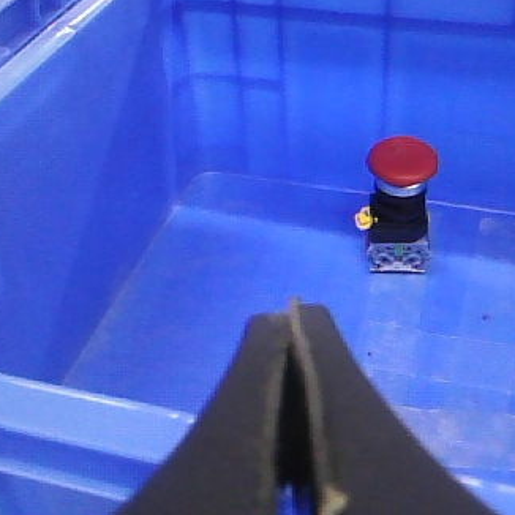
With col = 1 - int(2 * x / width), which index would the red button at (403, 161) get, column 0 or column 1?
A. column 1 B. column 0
B

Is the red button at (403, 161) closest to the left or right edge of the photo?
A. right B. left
A

